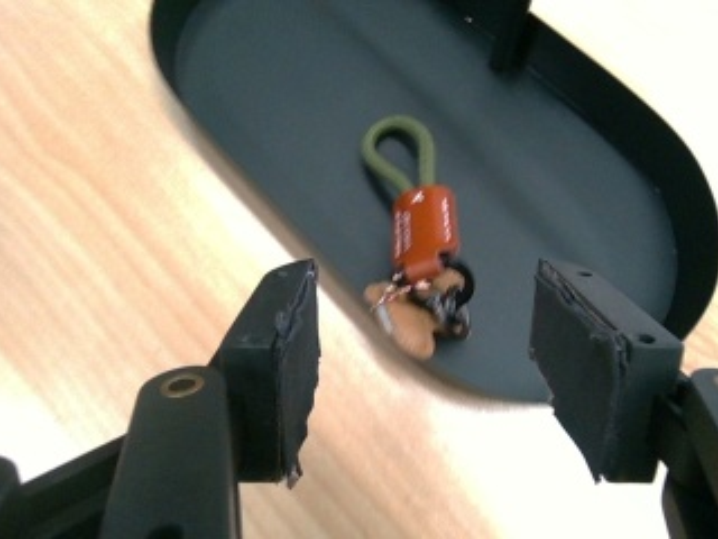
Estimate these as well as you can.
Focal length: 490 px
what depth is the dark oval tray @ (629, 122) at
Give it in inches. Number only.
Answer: 8.7
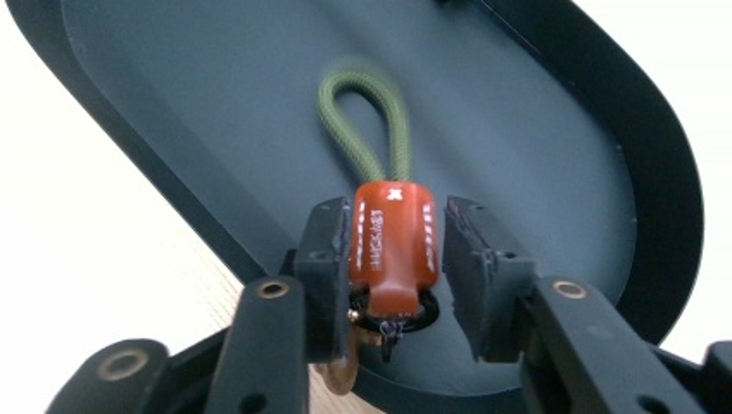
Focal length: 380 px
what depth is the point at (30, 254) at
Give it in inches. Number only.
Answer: 6.1
